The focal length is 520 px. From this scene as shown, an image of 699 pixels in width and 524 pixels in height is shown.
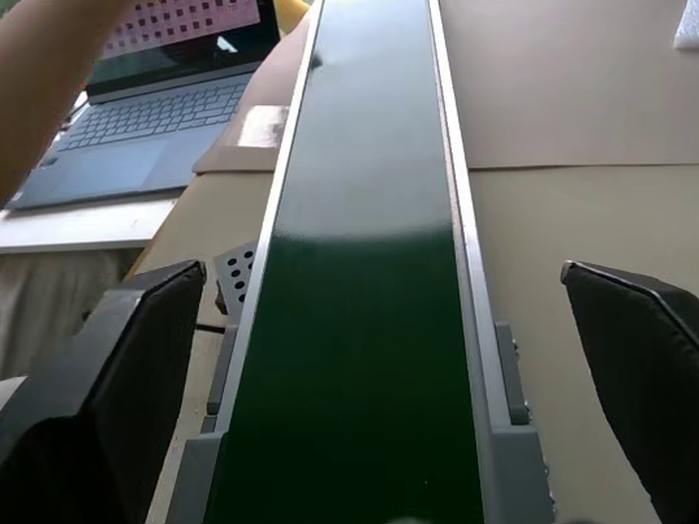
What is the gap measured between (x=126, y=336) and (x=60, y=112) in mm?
300

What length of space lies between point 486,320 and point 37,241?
0.547 metres

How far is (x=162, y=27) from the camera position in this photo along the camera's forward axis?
657mm

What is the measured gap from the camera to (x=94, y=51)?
0.308 m

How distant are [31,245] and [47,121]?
0.298 metres

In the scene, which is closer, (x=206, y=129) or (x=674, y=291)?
(x=674, y=291)

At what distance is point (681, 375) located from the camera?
7.0 centimetres

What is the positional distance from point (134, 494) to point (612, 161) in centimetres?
32.0

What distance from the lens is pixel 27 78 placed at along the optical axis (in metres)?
0.286

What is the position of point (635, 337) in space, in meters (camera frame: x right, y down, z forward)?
(0.045, 0.012, 0.081)

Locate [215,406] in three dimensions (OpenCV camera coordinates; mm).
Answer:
(-40, 43, 153)

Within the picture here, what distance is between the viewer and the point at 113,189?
553mm

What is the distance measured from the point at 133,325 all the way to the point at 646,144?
1.095 feet

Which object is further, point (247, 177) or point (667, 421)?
point (247, 177)

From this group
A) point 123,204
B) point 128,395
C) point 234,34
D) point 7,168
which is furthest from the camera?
point 234,34

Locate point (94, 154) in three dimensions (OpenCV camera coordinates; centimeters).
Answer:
(-31.3, -13.3, 61.8)

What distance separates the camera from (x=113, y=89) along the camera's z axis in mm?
718

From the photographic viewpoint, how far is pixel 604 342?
0.091 meters

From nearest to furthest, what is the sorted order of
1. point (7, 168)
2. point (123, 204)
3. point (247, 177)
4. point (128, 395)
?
1. point (128, 395)
2. point (7, 168)
3. point (247, 177)
4. point (123, 204)

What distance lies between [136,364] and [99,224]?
1.701 feet

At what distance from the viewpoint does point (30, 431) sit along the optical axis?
58 millimetres

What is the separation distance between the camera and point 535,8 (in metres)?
0.478

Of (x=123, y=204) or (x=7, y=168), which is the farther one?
(x=123, y=204)
